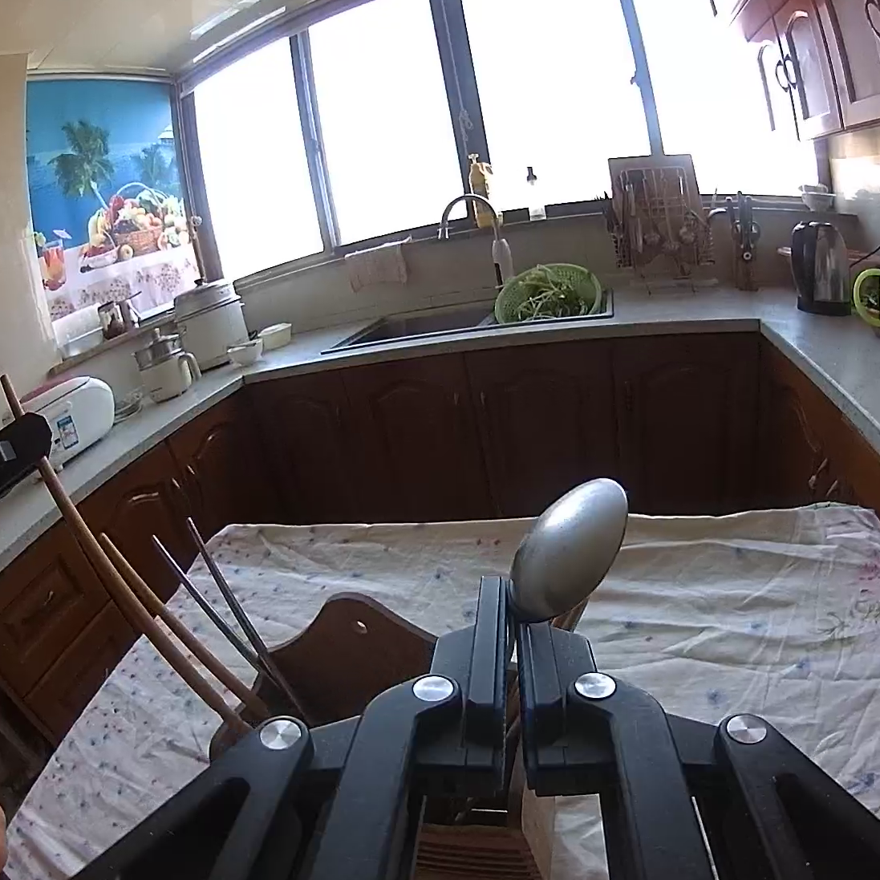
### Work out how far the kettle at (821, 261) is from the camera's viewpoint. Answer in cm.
Estimated at 93.3 cm.

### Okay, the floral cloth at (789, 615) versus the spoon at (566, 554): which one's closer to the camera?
Going with the spoon.

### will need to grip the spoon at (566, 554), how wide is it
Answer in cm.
Close to 1.9 cm.

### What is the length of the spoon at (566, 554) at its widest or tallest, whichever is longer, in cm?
It measures roughly 3.8 cm.

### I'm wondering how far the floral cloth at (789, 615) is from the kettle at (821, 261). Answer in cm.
Close to 99.1 cm.

